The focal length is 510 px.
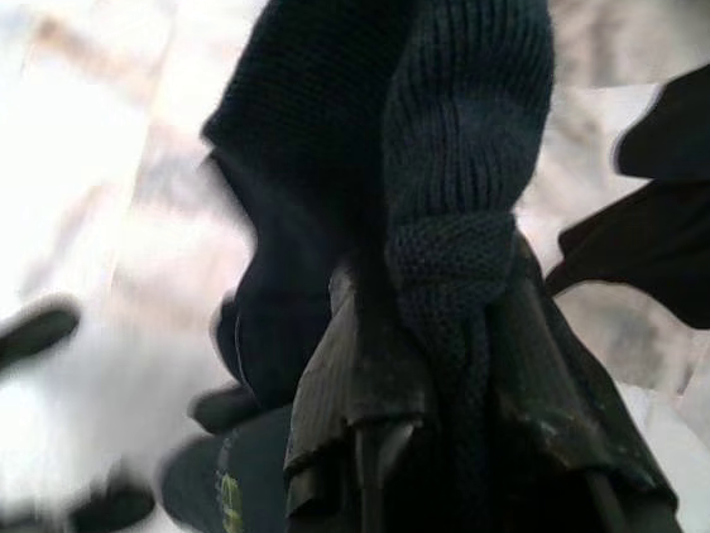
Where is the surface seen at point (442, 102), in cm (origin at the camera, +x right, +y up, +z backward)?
(1.0, 1.9, -6.0)

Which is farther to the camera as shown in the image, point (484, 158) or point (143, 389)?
point (143, 389)

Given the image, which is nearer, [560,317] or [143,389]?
[560,317]

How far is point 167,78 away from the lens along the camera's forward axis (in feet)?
3.012

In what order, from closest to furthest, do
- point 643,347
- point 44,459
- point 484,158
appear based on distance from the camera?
point 484,158
point 44,459
point 643,347

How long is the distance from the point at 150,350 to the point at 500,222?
2.526 ft

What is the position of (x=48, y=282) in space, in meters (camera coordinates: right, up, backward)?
(-0.468, -0.024, -0.771)

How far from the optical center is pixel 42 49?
0.902 m

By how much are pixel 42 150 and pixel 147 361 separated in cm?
40.9

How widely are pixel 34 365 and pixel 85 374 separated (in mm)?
76

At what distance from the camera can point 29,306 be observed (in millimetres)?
756

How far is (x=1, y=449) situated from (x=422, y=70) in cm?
83.3

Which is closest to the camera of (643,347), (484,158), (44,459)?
(484,158)

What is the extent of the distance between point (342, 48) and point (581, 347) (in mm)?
50

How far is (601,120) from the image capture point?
1037mm

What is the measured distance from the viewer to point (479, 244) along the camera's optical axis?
60mm

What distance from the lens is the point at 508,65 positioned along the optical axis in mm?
61

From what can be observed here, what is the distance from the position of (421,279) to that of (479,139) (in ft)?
0.058

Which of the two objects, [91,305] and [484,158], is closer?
[484,158]

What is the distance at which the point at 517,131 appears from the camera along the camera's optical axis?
6.3 cm

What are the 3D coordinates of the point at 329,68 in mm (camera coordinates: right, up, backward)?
(-4, 28, -72)

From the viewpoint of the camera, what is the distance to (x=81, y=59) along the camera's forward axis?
90.6 cm

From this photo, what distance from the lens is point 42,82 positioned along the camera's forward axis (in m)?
0.882
